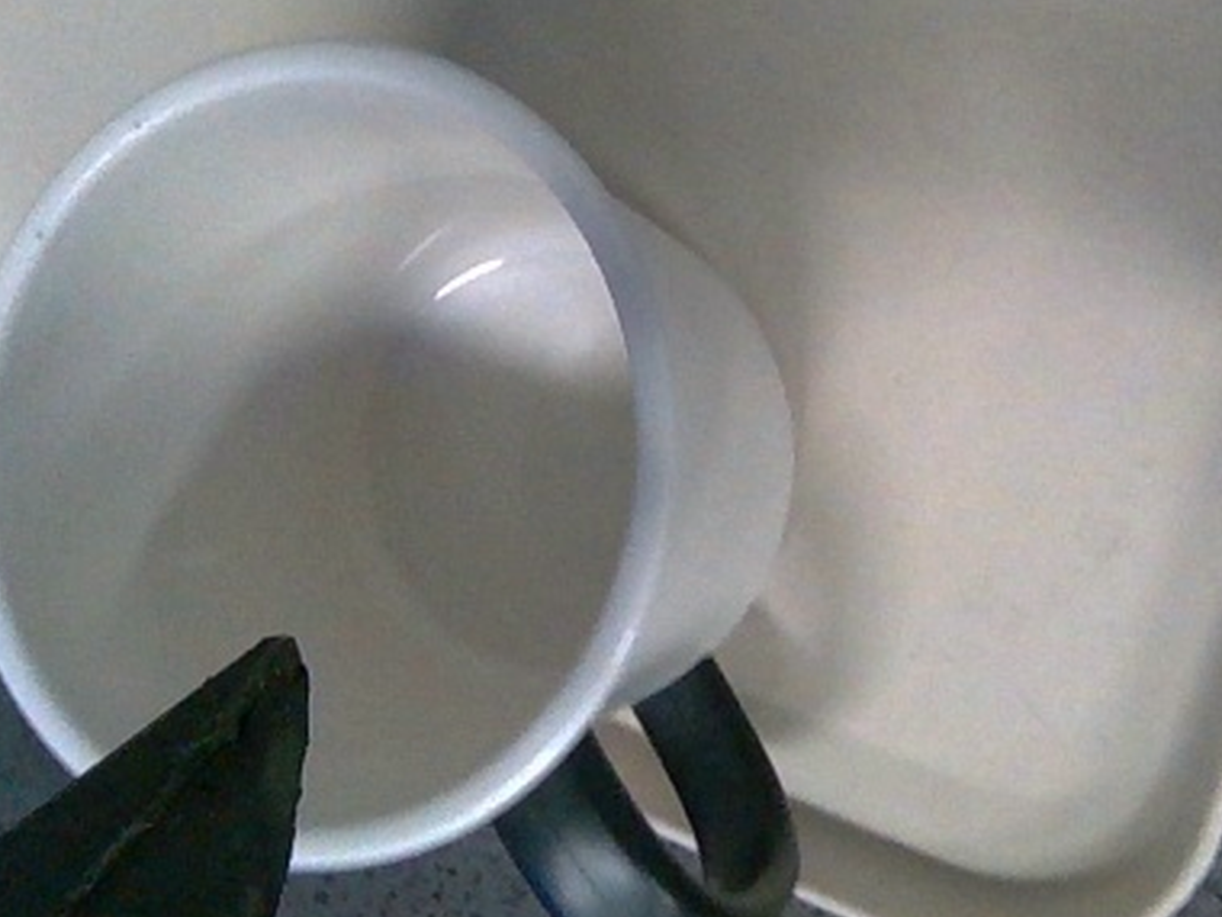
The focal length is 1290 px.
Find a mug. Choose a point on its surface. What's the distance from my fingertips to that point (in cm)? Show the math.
Where the fingertips would meet: pixel (835, 683), depth ≈ 10.0 cm
Mug: pixel (336, 371), depth ≈ 21.9 cm
Forward = object depth − fingertip depth = 21.9 − 10.0 = 11.9 cm
Right of the fingertips ≈ -7.6 cm
Down from the fingertips ≈ -2.7 cm
Total distance = √(forward² + right² + down²) = √(11.9² + (-7.6)² + (-2.7)²) = 14.4 cm
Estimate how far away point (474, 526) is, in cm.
22.9
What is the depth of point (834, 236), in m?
0.22
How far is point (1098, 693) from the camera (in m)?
0.20
